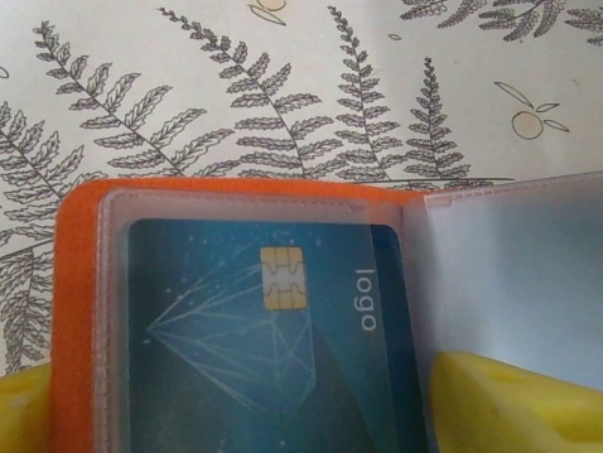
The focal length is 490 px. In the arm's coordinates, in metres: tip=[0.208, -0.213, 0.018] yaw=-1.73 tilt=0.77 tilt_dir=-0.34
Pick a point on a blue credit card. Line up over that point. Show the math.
Blue credit card: at (275, 389)
Going straight down, the gripper lands at: (259, 380)
Offset right in the image ≈ 0.000 m
Offset up in the image ≈ 0.000 m
Image right, in the arm's axes = (cos(yaw), sin(yaw)) = (cos(-1.73), sin(-1.73)) = (-0.159, -0.987)
Image up, in the arm's axes = (-sin(yaw), cos(yaw)) = (0.987, -0.159)
Move = offset right * image right + offset up * image up = 0.000 * (-0.159, -0.987) + 0.000 * (0.987, -0.159) = (0.000, 0.000) m
Goal = tip + move = (0.208, -0.213) + (0.000, 0.000) = (0.208, -0.213) m
Distance to move = sqrt(0.000^2 + 0.000^2) = 0.000 m
Lined up to begin with (within 0.02 m)? 0.000 < 0.02, so yes
